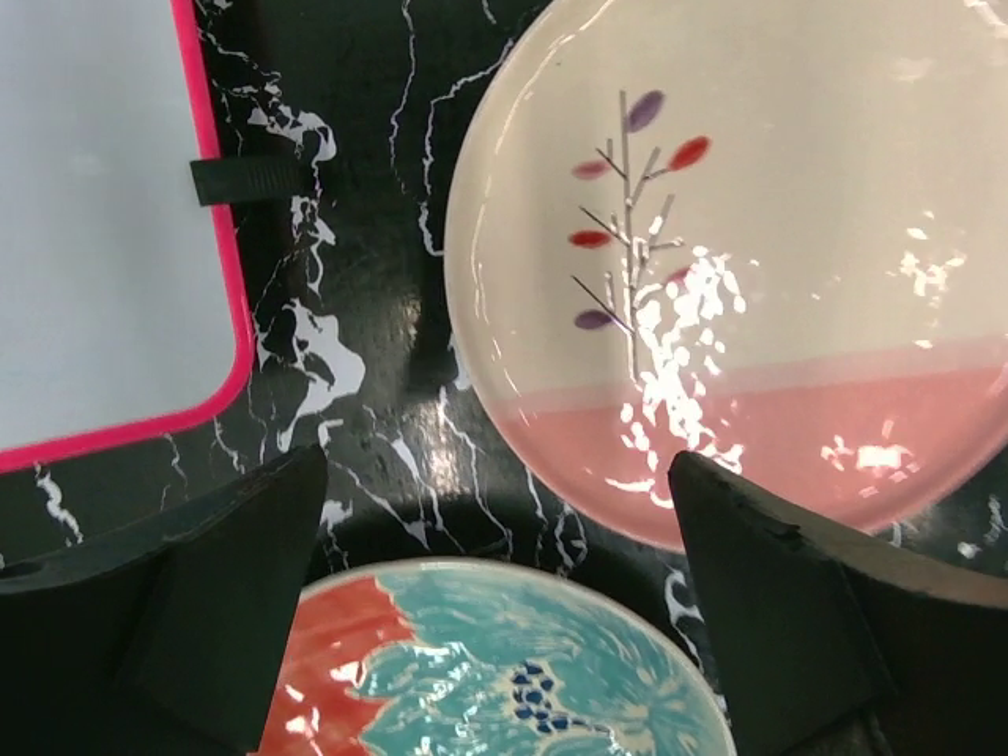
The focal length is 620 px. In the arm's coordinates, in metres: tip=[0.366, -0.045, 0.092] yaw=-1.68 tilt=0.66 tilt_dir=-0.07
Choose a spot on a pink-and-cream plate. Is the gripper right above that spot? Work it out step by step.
Pink-and-cream plate: pixel (726, 240)
Where the gripper would land: (507, 396)
Offset right in the picture ≈ 0.072 m
Offset up in the picture ≈ 0.055 m
Picture right, in the arm's axes = (cos(yaw), sin(yaw)) = (cos(-1.68), sin(-1.68)) = (-0.109, -0.994)
Picture up, in the arm's axes = (-sin(yaw), cos(yaw)) = (0.994, -0.109)
Move = offset right * picture right + offset up * picture up = 0.072 * (-0.109, -0.994) + 0.055 * (0.994, -0.109) = (0.047, -0.078) m
Goal = tip + move = (0.366, -0.045) + (0.047, -0.078) = (0.413, -0.123) m
Distance to move = sqrt(0.047^2 + (-0.078)^2) = 0.091 m
Lined up (within 0.02 m)? 0.091 >= 0.02, so no
